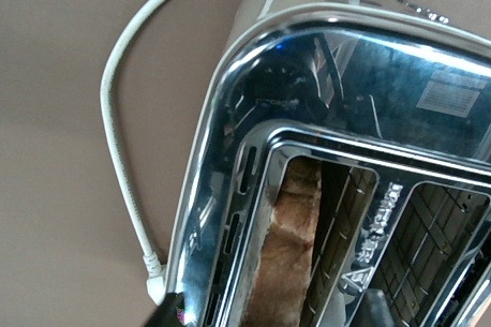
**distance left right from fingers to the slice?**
0.2 cm right.

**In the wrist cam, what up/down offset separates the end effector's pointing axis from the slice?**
1.9 cm up.

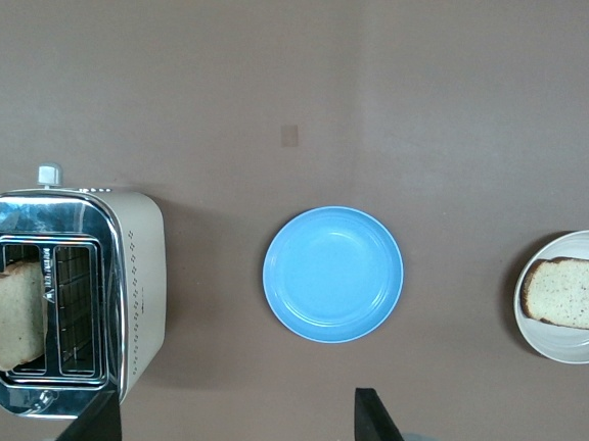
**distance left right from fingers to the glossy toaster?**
13.4 cm left.

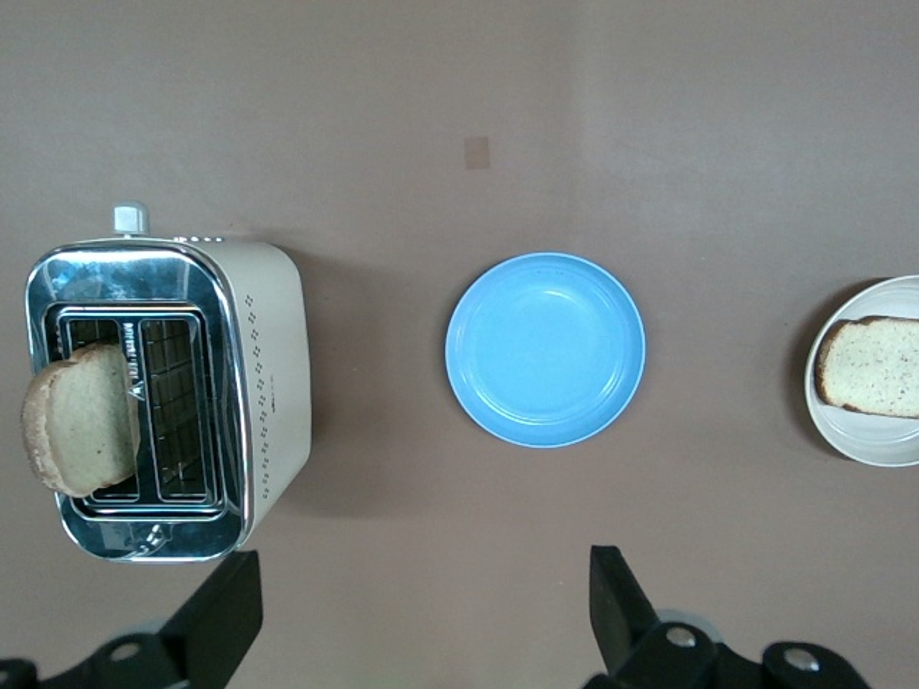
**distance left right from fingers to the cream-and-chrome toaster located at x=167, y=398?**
21.6 cm left.

